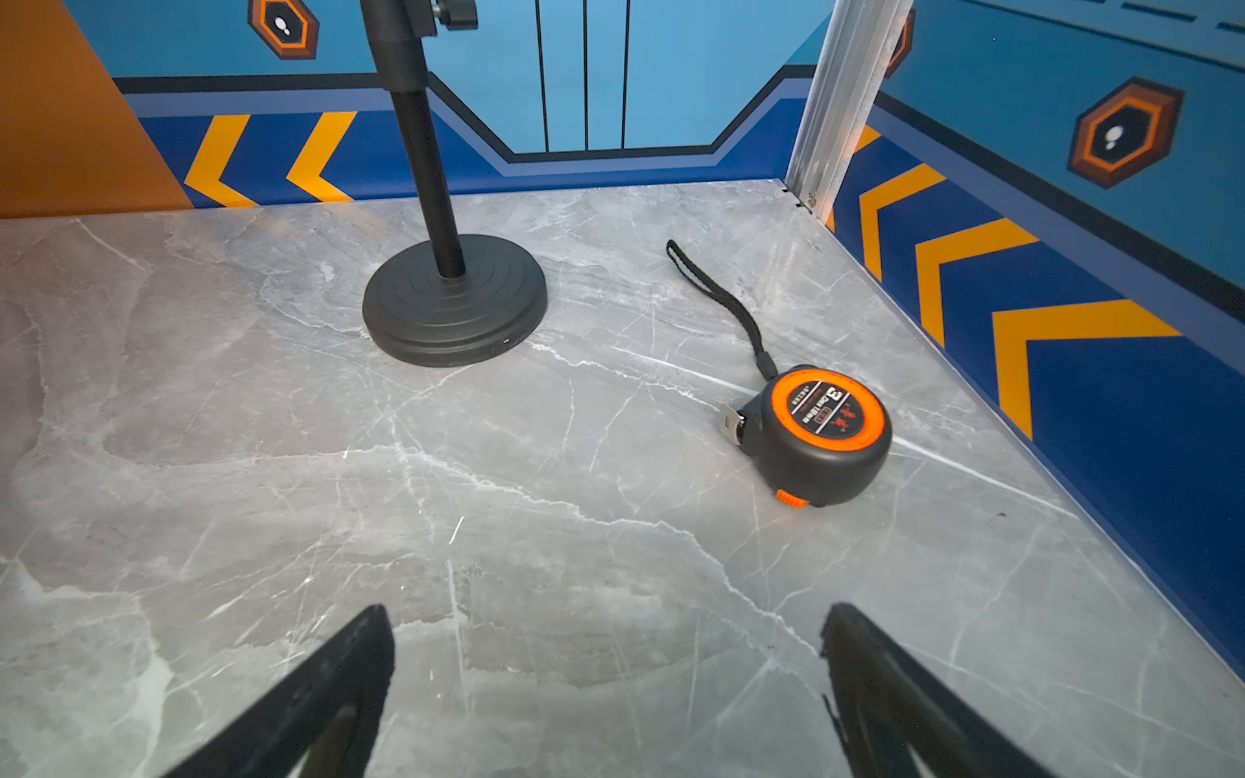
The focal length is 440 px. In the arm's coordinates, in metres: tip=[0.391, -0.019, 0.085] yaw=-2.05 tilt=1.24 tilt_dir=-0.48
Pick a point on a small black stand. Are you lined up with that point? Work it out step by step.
Small black stand: pixel (456, 298)
Going straight down, the gripper lands at: (600, 699)
Offset right in the picture ≈ -0.087 m
Offset up in the picture ≈ 0.183 m
Picture right, in the arm's axes = (cos(yaw), sin(yaw)) = (cos(-2.05), sin(-2.05)) = (-0.461, -0.887)
Picture up, in the arm's axes = (-sin(yaw), cos(yaw)) = (0.887, -0.461)
Move = offset right × picture right + offset up × picture up = -0.087 × (-0.461, -0.887) + 0.183 × (0.887, -0.461) = (0.202, -0.007) m
Target = tip + move = (0.391, -0.019) + (0.202, -0.007) = (0.593, -0.026) m
Distance to move = √(0.202² + (-0.007)²) = 0.202 m
Lined up (within 0.02 m)? 0.202 ≥ 0.02, so no
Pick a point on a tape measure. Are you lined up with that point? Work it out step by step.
Tape measure: pixel (810, 430)
Going straight down, the gripper lands at: (600, 699)
Offset right in the picture ≈ 0.086 m
Offset up in the picture ≈ 0.080 m
Picture right, in the arm's axes = (cos(yaw), sin(yaw)) = (cos(-2.05), sin(-2.05)) = (-0.461, -0.887)
Picture up, in the arm's axes = (-sin(yaw), cos(yaw)) = (0.887, -0.461)
Move = offset right × picture right + offset up × picture up = 0.086 × (-0.461, -0.887) + 0.080 × (0.887, -0.461) = (0.031, -0.113) m
Target = tip + move = (0.391, -0.019) + (0.031, -0.113) = (0.422, -0.132) m
Distance to move = √(0.031² + (-0.113)²) = 0.117 m
Lined up (within 0.02 m)? 0.117 ≥ 0.02, so no
